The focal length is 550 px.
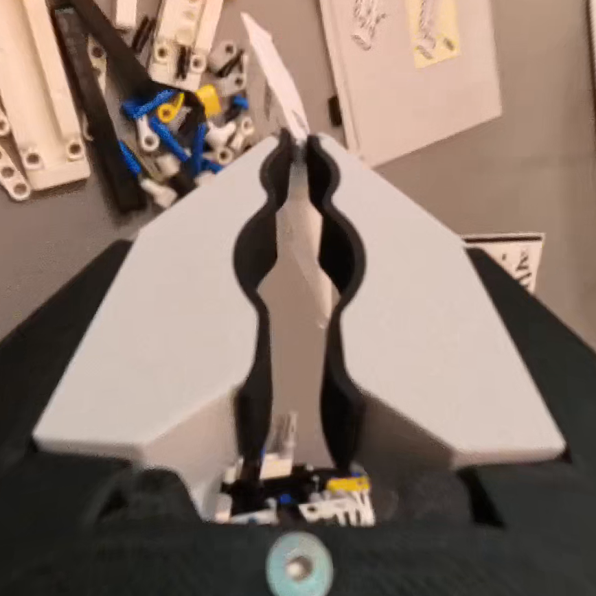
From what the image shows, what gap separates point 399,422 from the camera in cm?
7.2

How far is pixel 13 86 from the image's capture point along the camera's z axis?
19.7cm

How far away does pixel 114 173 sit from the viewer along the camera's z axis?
0.227m

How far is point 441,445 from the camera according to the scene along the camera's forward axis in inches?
2.72

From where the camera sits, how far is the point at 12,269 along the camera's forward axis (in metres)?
0.228

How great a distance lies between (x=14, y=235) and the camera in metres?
0.224
